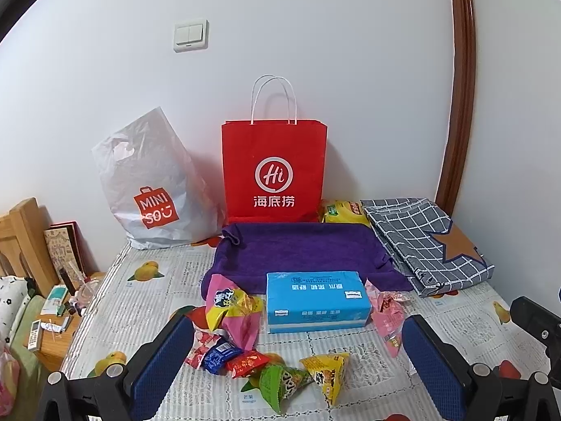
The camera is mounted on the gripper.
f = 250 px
closer to camera: the blue tissue box located at (x=331, y=299) or the purple cloth tray located at (x=252, y=251)? Reply in plain English. Closer: the blue tissue box
how long is the blue tissue box located at (x=331, y=299) actually, not in the image
[cm] Reply in plain English. close to 15.2 cm
How wide does the hand have to open to take the blue tissue box located at (x=331, y=299)? [cm] Reply in plain English. I'd estimate 9.3 cm.
How far do you reckon the blue tissue box located at (x=331, y=299) is from the purple cloth tray located at (x=252, y=251)? [cm] Reply in plain English. Just about 25.1 cm.
Camera-to-red paper bag located at (x=274, y=161) range? [cm] Reply in plain English. Its depth is about 53.1 cm.
